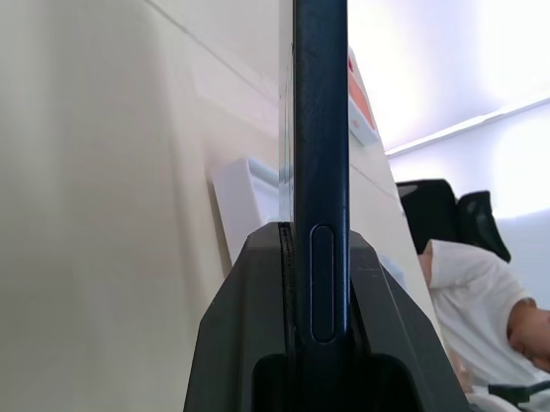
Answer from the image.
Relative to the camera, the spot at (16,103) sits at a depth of 5 inches.
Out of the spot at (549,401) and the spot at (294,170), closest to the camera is the spot at (294,170).
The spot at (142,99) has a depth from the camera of 7 inches.
